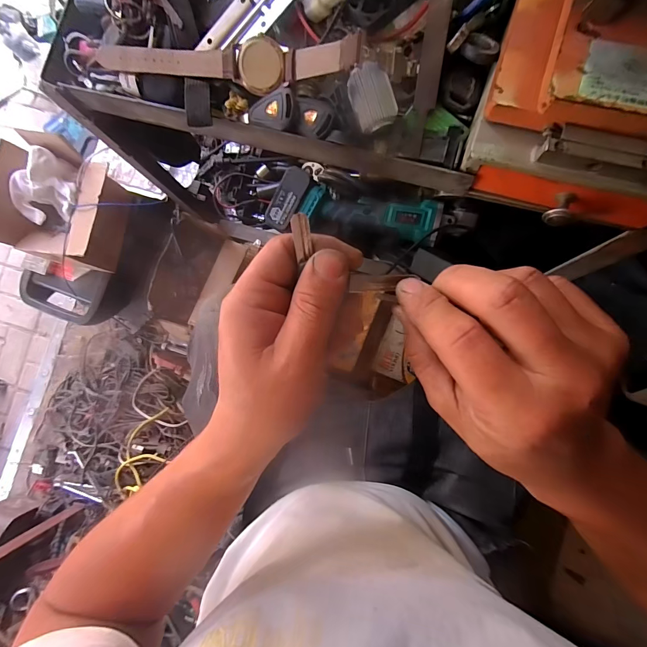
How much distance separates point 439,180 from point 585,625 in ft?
2.935

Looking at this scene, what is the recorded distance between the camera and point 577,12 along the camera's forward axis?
0.206 metres

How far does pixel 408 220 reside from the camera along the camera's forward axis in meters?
0.569

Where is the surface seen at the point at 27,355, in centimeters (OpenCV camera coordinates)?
(-102.9, 11.1, 118.5)

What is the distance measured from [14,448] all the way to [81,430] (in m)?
0.192

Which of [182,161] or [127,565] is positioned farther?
[182,161]

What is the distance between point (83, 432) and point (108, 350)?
0.660ft

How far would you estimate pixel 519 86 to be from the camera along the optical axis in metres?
0.225

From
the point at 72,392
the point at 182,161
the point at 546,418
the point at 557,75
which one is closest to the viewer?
the point at 546,418

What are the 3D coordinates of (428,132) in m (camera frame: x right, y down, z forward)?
(0.082, -0.149, 0.265)

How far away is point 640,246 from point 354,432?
13.26 inches

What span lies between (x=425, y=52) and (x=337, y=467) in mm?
423

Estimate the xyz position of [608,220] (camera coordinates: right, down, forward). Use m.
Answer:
(0.219, -0.079, 0.261)

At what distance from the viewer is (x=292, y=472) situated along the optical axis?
1.382ft

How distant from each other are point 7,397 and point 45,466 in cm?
58.6

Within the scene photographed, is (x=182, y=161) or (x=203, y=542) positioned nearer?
(x=203, y=542)

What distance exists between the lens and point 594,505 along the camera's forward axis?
178mm

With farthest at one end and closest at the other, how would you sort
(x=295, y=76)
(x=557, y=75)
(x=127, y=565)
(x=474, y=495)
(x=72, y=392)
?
(x=72, y=392), (x=474, y=495), (x=295, y=76), (x=127, y=565), (x=557, y=75)

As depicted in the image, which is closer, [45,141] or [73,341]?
[45,141]

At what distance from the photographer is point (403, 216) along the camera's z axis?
571 millimetres

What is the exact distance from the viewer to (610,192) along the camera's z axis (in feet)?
0.790

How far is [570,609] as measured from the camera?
0.681 meters

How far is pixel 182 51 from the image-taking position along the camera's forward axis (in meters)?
0.276
